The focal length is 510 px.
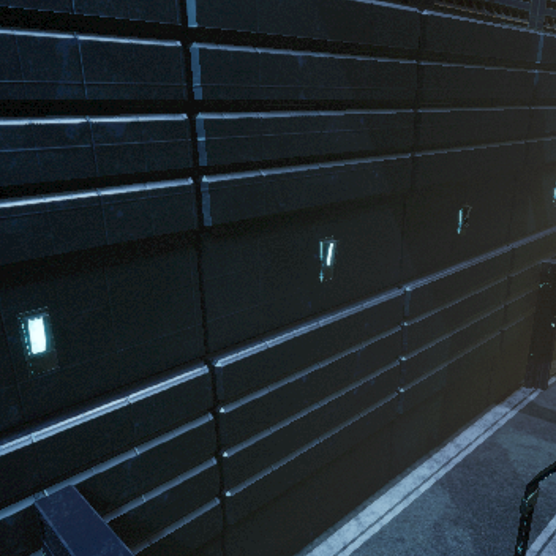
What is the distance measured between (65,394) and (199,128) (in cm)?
444

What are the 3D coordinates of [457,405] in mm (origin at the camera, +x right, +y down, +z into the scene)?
(5776, 4217, 16687)

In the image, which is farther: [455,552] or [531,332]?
[531,332]

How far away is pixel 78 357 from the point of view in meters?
7.11

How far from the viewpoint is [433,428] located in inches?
622

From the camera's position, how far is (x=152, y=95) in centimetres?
712

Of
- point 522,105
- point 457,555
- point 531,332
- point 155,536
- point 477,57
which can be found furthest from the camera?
point 531,332

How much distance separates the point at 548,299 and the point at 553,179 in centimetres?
415

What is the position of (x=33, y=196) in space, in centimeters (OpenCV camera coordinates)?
(-309, -100, 624)

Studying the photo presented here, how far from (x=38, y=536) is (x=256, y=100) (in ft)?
24.6

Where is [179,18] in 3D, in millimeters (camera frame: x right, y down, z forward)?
(-1400, -3556, 7243)

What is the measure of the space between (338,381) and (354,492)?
12.6 ft

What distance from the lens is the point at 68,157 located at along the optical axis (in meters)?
6.41

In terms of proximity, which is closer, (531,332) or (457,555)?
(457,555)

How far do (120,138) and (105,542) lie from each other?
5293mm

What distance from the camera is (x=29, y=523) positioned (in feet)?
22.0

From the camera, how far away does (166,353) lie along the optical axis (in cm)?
821

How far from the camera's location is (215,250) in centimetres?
861

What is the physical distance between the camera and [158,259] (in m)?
7.84

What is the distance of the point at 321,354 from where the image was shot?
10.8 meters

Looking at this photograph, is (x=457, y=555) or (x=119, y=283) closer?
(x=119, y=283)

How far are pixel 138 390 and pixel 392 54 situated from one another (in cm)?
848

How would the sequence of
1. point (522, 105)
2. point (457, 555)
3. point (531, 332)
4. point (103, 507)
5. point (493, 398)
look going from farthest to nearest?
point (531, 332), point (493, 398), point (522, 105), point (457, 555), point (103, 507)
